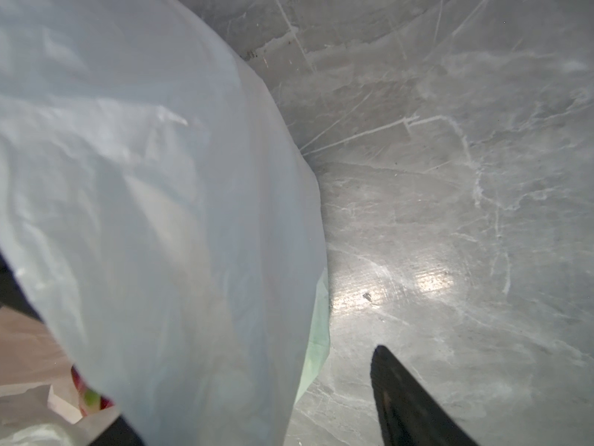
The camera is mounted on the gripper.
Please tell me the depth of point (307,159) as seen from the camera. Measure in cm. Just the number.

18.3

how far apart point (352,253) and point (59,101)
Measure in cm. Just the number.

17.7

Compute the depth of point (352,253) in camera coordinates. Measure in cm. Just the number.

19.2

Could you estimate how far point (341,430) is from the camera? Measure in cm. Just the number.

22.8

